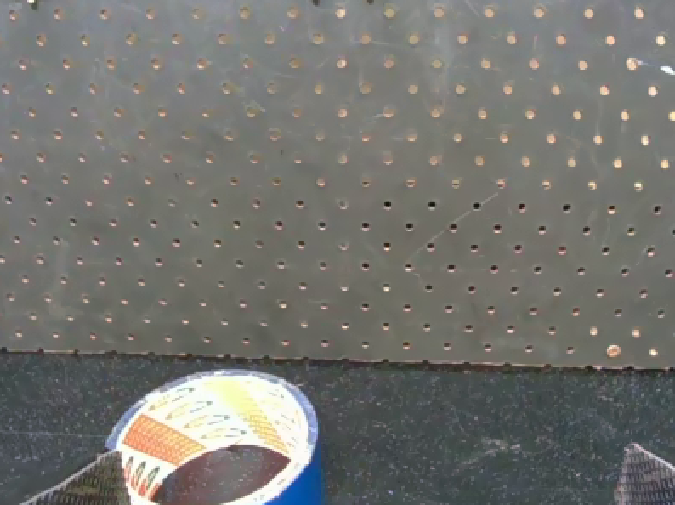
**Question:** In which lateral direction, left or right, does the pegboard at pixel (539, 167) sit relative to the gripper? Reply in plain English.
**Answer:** The pegboard? right.

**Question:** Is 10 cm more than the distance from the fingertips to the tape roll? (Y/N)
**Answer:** N

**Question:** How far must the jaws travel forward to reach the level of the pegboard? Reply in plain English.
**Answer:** Approximately 22 cm.

